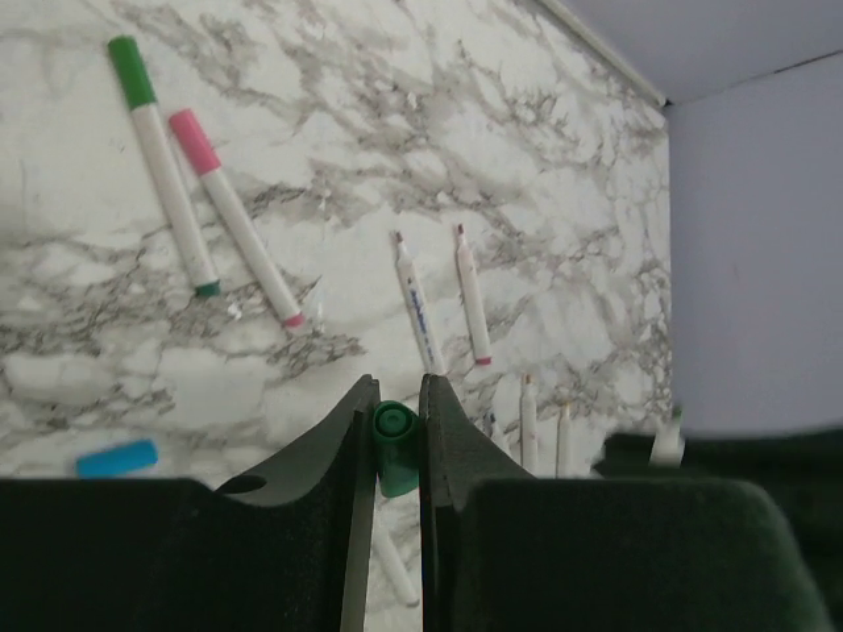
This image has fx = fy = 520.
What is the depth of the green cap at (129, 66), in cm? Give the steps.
True span ≈ 3.0 cm
Endpoints: (119, 38), (143, 104)
Span in pixels = sqrt((143 - 119)^2 + (104 - 38)^2) = 70 px
Depth = focal length * true span / span in pixels = 520 * 3.0 / 70 = 22.3 cm
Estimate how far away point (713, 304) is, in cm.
72.9
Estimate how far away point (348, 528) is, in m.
0.078
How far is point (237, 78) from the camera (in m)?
0.279
